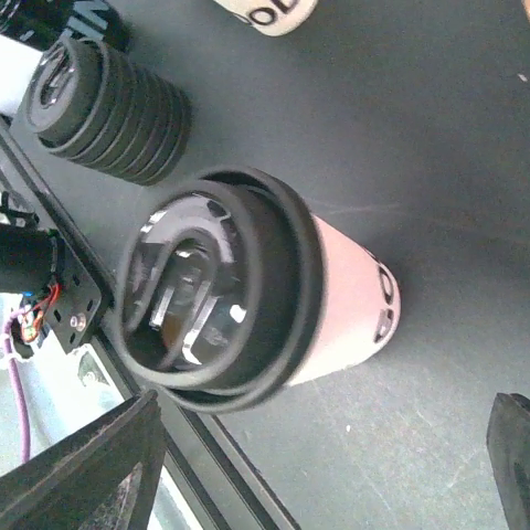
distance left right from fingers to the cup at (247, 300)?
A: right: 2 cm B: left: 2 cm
B

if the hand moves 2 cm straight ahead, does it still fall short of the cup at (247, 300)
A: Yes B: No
A

